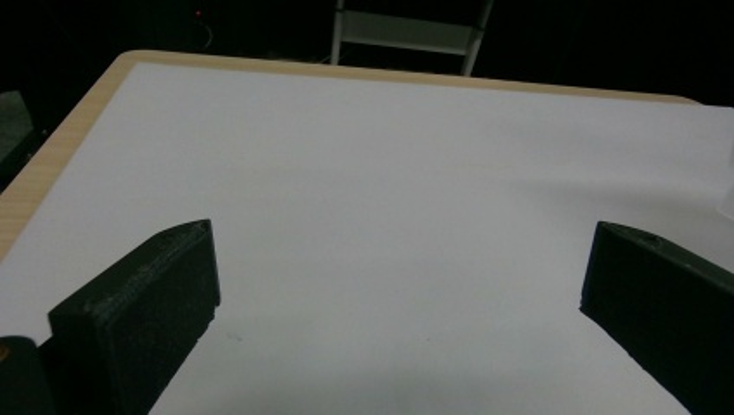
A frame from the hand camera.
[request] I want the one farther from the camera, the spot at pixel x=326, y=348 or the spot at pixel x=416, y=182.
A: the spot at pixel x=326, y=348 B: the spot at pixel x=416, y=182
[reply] B
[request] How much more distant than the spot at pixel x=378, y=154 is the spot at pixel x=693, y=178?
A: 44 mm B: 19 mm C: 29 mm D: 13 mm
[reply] A
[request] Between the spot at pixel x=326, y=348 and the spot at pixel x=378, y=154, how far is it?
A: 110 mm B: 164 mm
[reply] B
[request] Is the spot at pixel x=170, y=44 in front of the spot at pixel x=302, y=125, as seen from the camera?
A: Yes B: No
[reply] B
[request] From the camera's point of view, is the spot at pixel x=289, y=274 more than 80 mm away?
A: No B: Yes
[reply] B
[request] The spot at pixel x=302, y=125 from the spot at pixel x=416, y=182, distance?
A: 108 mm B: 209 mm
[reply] A
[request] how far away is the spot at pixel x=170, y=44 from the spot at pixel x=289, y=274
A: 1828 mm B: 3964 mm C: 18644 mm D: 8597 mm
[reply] A
